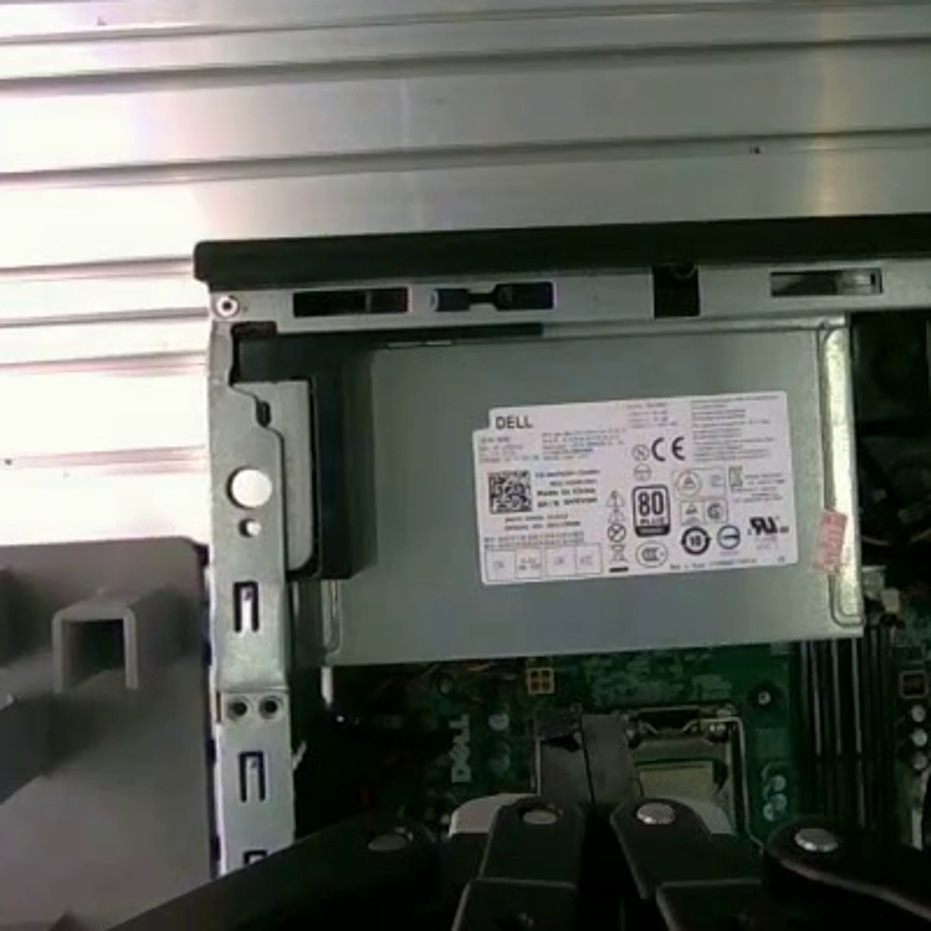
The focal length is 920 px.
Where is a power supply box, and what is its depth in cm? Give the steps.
Location: (597, 494)
Opposite edges: (578, 338), (594, 650)
Apparent span = √((594 − 578)² + (650 − 338)²) = 312 px
True span ≈ 7.5 cm
Distance = focal length × true span / apparent span = 920 × 7.5 / 312 = 22.1 cm
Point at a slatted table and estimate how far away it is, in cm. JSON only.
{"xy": [527, 52], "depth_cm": 38.6}
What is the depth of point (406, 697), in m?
0.357
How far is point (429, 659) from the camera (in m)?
0.221
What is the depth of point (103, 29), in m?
0.382
